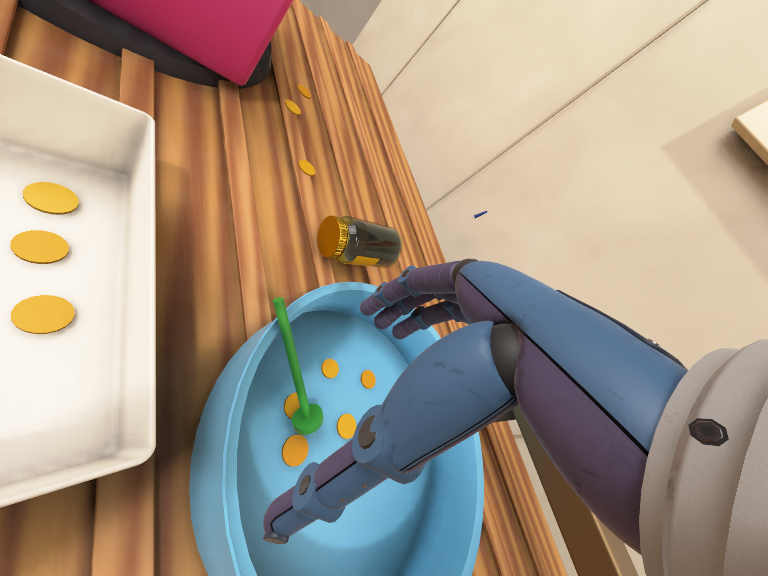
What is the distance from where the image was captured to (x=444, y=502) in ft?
1.313

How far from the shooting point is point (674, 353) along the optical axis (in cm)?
73.9

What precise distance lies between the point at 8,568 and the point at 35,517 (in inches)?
1.05

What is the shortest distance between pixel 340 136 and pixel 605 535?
960mm

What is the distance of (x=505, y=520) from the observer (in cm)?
56.7

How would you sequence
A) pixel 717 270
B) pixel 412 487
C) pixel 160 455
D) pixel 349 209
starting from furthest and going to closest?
pixel 717 270, pixel 349 209, pixel 412 487, pixel 160 455

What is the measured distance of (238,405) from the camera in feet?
0.734

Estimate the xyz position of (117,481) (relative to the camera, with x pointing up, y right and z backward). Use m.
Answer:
(-0.160, -0.220, -0.228)

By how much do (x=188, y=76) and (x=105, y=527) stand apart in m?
0.611

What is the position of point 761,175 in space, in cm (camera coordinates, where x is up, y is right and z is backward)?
(26.9, 90.2, -66.0)

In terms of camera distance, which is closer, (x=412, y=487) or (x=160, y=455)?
(x=160, y=455)

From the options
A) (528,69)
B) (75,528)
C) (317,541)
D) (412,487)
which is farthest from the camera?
(528,69)

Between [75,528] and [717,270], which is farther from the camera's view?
[717,270]

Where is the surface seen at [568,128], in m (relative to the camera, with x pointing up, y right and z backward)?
(0.541, 0.626, -0.937)

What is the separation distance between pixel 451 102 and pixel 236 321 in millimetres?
1356

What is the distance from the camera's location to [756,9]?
2.230ft

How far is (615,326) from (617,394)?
0.024 metres

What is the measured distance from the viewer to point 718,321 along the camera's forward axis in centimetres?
69.1

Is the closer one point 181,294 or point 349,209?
point 181,294

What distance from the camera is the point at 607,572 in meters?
0.386

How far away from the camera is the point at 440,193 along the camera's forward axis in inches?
49.86

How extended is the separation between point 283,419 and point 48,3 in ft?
1.946

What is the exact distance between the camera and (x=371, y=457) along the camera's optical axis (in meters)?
0.092
